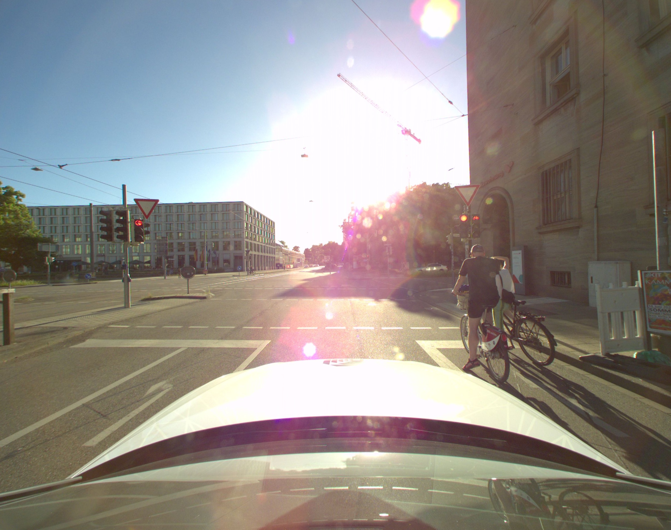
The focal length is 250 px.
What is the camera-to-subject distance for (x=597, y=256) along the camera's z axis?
23.9ft

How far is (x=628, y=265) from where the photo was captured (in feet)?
21.3

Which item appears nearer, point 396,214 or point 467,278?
point 467,278

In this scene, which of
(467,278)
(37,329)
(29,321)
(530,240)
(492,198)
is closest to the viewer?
(467,278)

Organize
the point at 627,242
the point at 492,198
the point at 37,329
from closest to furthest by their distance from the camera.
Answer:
the point at 37,329
the point at 627,242
the point at 492,198

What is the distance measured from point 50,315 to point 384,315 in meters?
11.3

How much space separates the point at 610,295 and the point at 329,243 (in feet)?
240

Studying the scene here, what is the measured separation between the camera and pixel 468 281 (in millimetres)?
3707

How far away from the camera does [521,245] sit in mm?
9837

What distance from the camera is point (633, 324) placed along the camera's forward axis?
3706 mm

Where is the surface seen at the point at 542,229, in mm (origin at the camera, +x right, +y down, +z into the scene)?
(7404, -1238, 9201)

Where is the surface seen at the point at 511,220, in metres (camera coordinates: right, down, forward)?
(7.48, -1.85, 10.99)

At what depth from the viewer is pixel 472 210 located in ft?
47.0

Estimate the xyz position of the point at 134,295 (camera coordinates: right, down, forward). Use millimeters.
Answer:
(-11698, 1789, 14291)

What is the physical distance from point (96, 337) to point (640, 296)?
395 inches

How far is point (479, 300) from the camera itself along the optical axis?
11.8 feet

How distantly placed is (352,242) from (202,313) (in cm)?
4126

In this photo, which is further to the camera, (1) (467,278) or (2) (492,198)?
(2) (492,198)

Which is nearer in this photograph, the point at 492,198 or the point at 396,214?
the point at 492,198

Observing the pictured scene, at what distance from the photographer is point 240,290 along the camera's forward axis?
15.4 metres

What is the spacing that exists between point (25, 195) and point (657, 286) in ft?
231

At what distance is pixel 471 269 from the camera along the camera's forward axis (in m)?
3.76

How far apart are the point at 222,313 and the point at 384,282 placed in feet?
48.0
